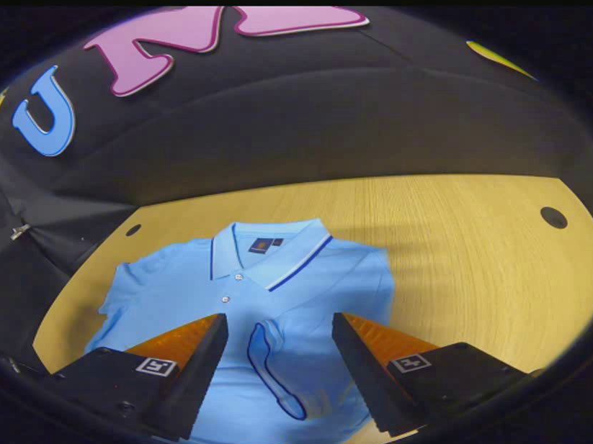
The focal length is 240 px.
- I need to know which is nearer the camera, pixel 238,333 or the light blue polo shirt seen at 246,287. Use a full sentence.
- Of the light blue polo shirt seen at 246,287 and pixel 238,333, the one nearer the lens is pixel 238,333.
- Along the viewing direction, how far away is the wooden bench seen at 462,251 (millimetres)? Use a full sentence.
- The wooden bench seen at 462,251 has a depth from the camera of 218 millimeters.
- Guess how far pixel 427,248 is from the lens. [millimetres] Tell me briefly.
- The distance from the camera to pixel 427,248 is 239 millimeters.
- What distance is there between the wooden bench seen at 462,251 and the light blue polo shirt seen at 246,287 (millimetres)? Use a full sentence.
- The Euclidean distance from the wooden bench seen at 462,251 to the light blue polo shirt seen at 246,287 measures 265 millimeters.
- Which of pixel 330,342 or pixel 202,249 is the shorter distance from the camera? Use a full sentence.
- For pixel 330,342 versus pixel 202,249, closer to the camera is pixel 330,342.
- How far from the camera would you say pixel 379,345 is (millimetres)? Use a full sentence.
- Seen from the camera, pixel 379,345 lies at a depth of 94 millimeters.
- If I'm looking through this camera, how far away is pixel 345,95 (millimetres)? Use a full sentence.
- By my estimate, pixel 345,95 is 247 millimeters from the camera.
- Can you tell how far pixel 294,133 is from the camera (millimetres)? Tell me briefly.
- The distance between the lens and pixel 294,133 is 319 millimeters.
